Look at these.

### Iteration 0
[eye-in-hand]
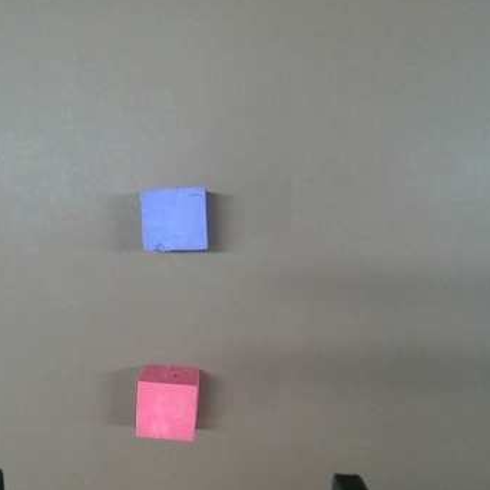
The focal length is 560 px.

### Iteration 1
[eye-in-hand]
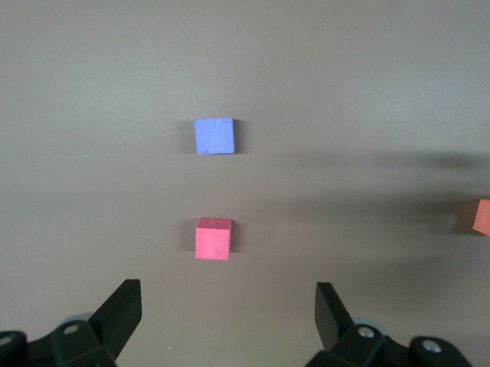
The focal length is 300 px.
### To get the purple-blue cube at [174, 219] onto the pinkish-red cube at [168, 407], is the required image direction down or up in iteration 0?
down

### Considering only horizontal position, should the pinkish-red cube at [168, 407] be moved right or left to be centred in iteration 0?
right

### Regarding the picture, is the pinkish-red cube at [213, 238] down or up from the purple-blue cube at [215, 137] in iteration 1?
down

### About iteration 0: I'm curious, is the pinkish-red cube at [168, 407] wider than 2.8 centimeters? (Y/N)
Y

